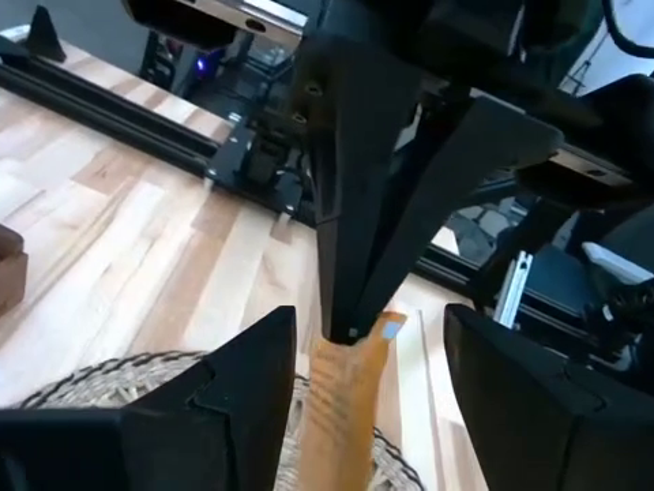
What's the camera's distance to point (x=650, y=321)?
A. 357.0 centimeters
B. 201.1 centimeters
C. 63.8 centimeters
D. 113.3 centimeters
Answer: C
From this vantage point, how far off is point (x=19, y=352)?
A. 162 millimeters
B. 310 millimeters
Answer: B
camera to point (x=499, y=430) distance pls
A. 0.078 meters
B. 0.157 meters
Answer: A
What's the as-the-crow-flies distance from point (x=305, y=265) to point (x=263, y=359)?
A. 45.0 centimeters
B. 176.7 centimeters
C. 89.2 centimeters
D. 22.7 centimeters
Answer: A
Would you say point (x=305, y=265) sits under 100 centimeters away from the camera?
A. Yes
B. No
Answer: A
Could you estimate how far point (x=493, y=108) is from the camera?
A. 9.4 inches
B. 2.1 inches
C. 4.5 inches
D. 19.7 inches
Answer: C
